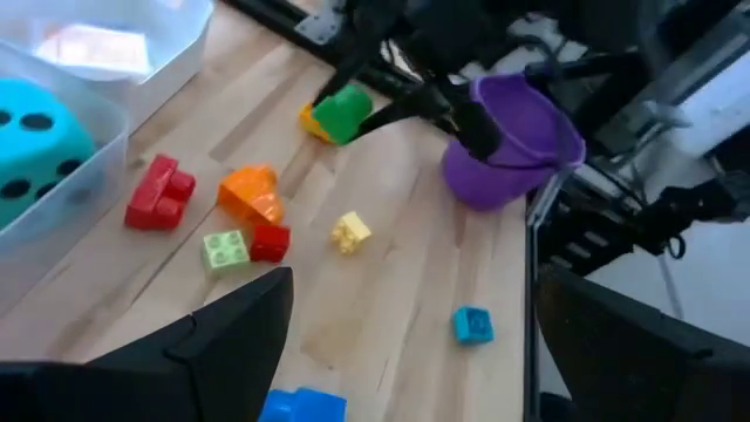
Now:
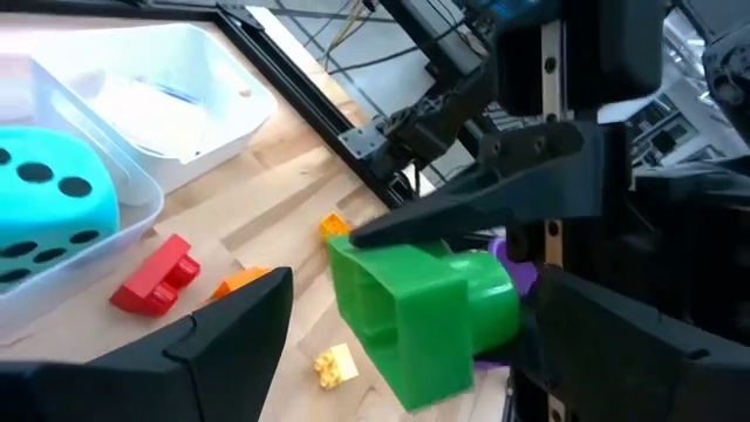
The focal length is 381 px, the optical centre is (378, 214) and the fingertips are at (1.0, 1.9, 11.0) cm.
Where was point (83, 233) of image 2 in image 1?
[65, 164]
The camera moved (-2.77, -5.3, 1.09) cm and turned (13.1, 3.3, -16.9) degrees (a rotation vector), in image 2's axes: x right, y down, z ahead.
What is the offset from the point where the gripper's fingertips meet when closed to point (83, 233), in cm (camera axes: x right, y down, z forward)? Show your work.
In image 1: (65, 164)
Lens distortion: small
With the camera's turn undone = (65, 164) rotated by (-13.1, -3.3, 16.9) degrees = (54, 156)
Parallax in y = 156 − 233 = -77 px
Pixels from centre = 156 − 214 = -58 px
Depth = (focal length × move down − pixels from centre × move ahead) ÷ parallax = (381 × (-5.3) − (-58) × 1.09) ÷ (-77) = (-2019.3 − (-63.22)) ÷ (-77) = -1956.08 ÷ (-77) = 25.4 cm
Right of the camera ≈ -19.9 cm
Down from the camera ≈ 1.3 cm
From the fingertips = (right, down, depth) − fingertips = (-19.9, 1.3, 25.4) − (1.0, 1.9, 11.0) = (-20.9, -0.6, 14.4) cm
Between the fingers? no
